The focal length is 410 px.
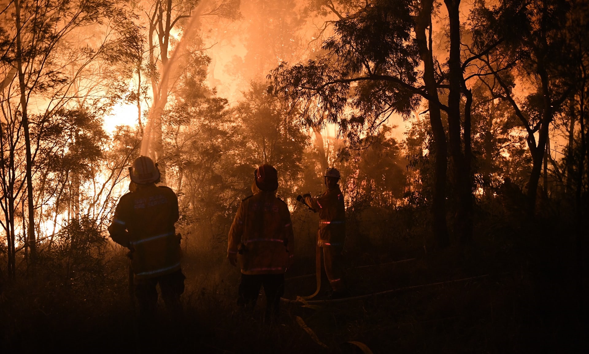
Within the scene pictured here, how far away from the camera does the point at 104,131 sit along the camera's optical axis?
1137cm

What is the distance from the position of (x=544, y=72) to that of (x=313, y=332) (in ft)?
36.5

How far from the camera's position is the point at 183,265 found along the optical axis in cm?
1162

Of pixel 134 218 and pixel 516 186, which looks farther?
pixel 516 186

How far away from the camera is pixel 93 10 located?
770 centimetres

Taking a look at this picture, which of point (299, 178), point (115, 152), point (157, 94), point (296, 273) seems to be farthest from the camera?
point (299, 178)

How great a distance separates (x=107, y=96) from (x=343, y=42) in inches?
233

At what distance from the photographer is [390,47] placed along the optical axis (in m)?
9.62

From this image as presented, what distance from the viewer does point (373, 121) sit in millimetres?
11227

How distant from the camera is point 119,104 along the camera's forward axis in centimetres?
1047

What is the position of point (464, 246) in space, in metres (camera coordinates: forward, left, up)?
(9.41, -3.89, -1.59)

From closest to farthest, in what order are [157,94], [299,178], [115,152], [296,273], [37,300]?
[37,300] → [296,273] → [115,152] → [157,94] → [299,178]

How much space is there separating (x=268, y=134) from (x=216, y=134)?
2.80 m

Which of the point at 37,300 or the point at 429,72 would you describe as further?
the point at 429,72

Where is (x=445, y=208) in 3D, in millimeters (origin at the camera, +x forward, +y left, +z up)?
(12234, -4495, -943)

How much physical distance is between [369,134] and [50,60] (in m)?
7.76

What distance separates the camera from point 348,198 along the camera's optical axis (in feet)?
44.4

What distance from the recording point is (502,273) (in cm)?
646

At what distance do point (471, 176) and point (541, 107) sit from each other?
6261mm

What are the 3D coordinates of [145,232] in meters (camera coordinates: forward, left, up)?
(4.12, 1.49, -0.55)

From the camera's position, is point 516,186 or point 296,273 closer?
point 516,186

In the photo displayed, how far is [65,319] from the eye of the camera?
12.3 ft

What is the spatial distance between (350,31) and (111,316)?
8.00m
